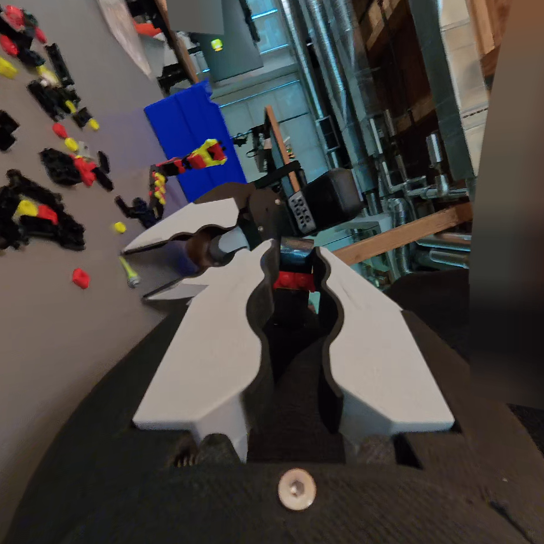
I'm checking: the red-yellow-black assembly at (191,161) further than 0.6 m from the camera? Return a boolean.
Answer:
false
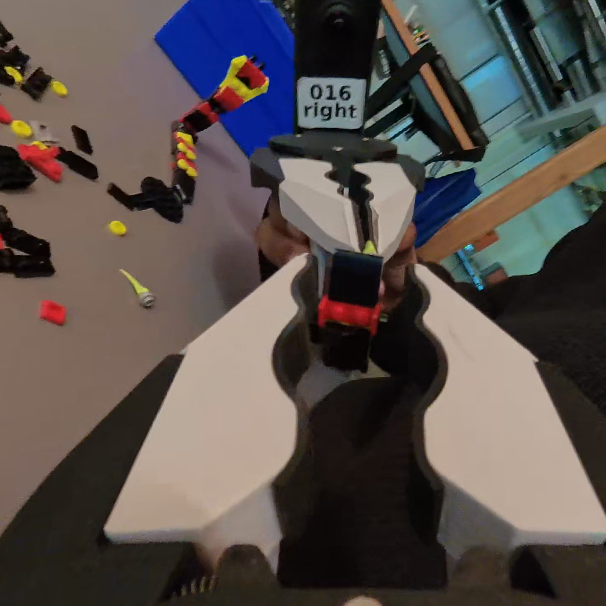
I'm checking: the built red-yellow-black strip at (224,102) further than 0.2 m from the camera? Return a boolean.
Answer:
true
